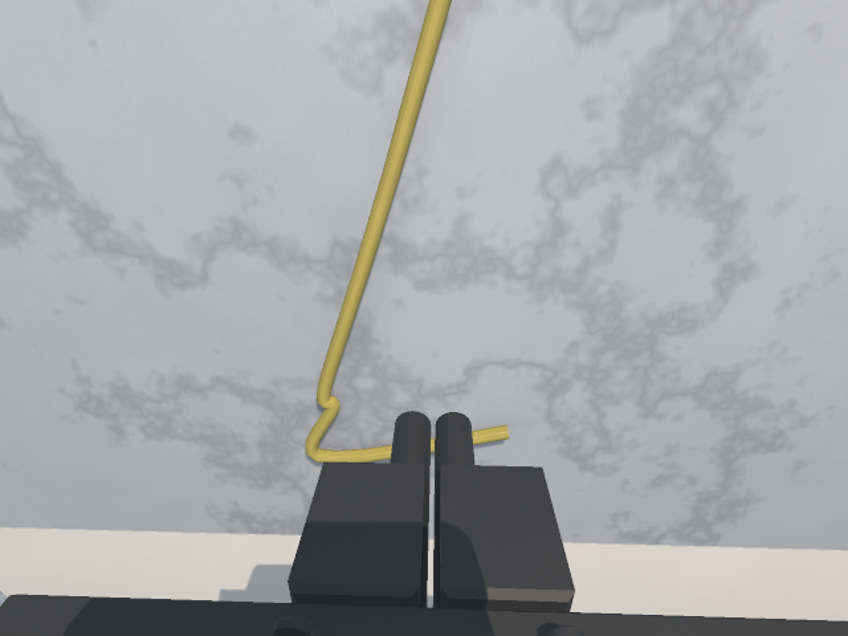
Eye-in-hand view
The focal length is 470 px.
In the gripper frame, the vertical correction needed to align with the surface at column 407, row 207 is 34 mm up.
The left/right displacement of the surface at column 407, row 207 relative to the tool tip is 9 mm left.
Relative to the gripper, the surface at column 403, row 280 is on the left.
